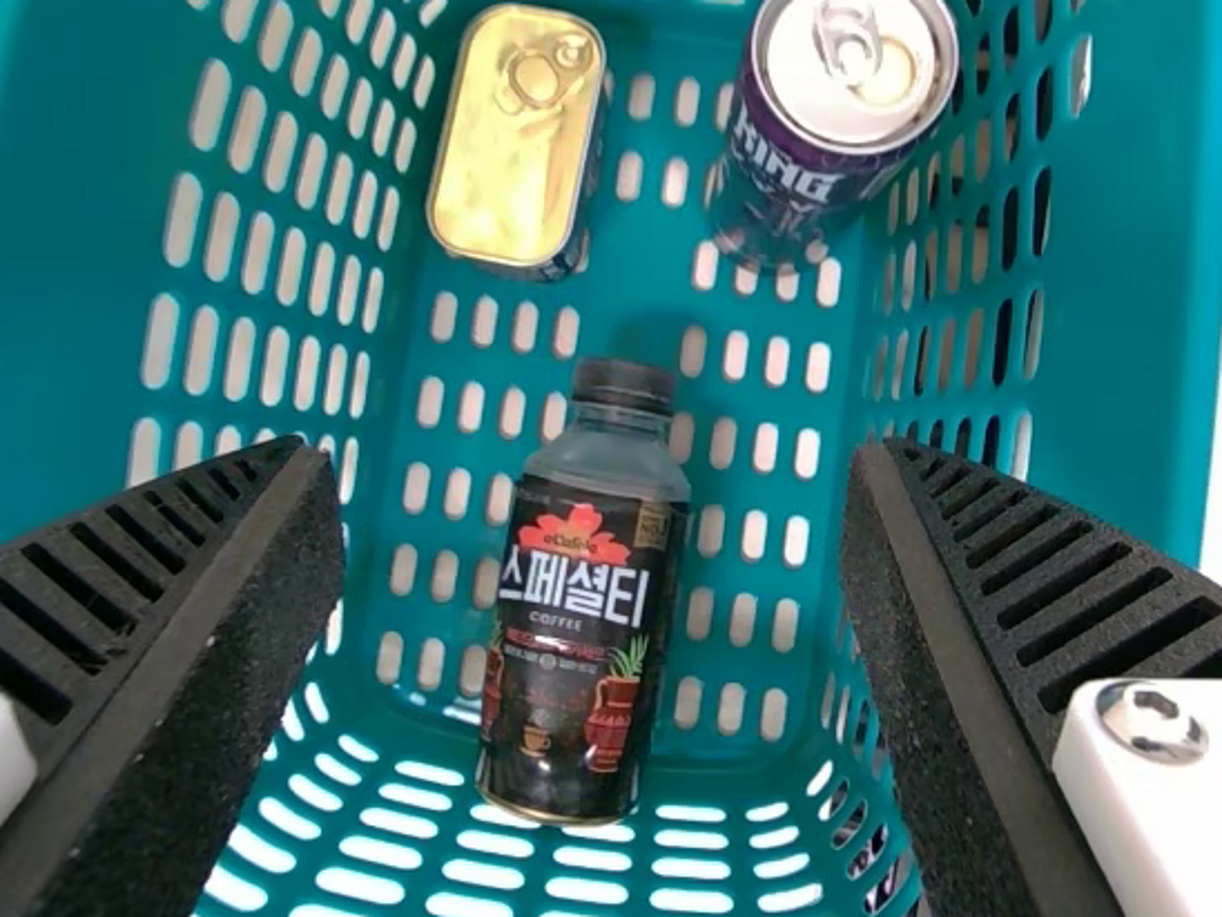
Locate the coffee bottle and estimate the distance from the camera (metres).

(x=583, y=610), 0.299 m

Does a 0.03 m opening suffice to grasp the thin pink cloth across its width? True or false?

can't see any thin pink cloth

